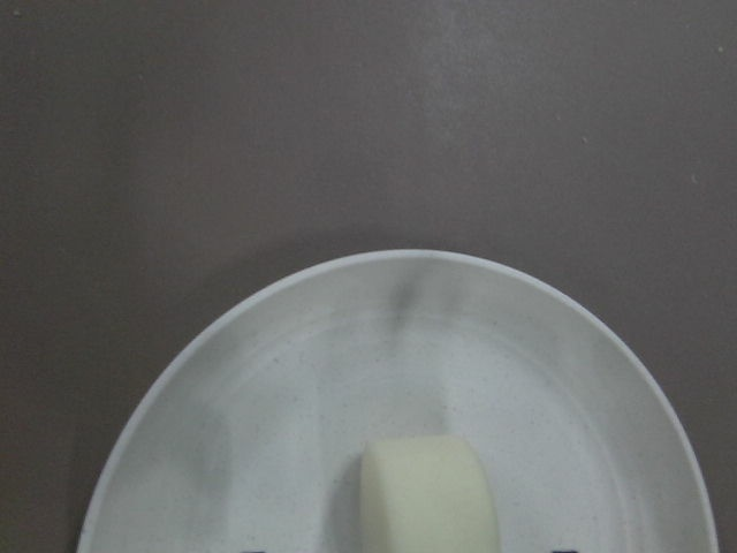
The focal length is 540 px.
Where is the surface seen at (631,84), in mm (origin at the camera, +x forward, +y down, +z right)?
(237, -86, 116)

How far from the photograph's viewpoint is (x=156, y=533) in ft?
0.54

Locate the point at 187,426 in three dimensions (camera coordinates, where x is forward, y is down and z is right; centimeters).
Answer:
(16.8, 4.6, -5.7)

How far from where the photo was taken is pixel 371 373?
18.9 centimetres

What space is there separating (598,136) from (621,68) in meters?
0.04

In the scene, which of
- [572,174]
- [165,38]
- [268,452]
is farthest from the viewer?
[572,174]

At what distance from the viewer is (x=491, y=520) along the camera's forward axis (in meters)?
0.15

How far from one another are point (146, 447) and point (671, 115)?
24.8cm

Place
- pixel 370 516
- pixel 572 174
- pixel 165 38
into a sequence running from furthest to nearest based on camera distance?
pixel 572 174
pixel 165 38
pixel 370 516

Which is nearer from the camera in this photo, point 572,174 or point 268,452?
point 268,452

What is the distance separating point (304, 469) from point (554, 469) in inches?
3.50

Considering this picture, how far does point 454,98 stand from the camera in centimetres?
22.0

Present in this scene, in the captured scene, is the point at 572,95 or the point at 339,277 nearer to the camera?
the point at 339,277

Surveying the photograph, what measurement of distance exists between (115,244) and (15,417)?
0.06 m

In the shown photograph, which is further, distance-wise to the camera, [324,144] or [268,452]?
[324,144]

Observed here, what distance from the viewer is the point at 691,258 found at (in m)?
0.23

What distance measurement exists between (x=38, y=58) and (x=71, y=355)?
0.358 ft

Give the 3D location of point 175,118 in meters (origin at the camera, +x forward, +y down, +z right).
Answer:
(0.198, -0.060, -0.072)

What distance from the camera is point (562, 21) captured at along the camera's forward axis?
0.24 metres

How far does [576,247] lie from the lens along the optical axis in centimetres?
21.8

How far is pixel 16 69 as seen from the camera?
0.629ft

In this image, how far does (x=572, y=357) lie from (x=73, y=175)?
7.39 inches

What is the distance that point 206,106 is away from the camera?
201 millimetres
